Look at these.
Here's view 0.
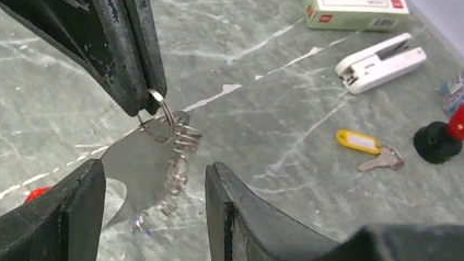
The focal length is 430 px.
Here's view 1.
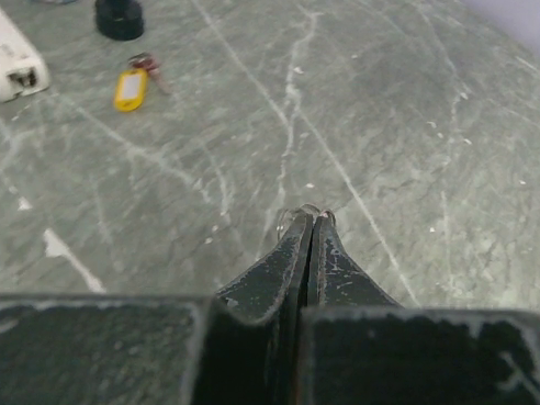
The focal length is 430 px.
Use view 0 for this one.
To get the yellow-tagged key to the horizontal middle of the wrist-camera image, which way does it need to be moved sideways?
Left.
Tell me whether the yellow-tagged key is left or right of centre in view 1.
Left.
